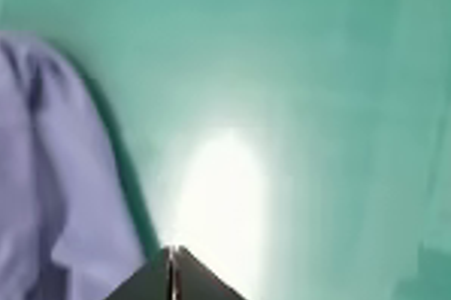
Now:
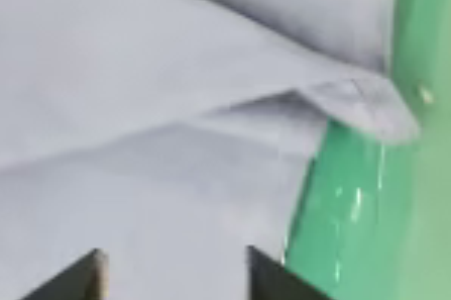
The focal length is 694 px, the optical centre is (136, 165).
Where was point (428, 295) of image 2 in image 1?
out of view
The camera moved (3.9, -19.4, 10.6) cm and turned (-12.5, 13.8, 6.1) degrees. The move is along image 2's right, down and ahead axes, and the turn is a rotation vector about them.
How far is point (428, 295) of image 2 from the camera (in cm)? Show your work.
Match in image 1: out of view, so can't triangulate
Depth ≈ 31.9 cm
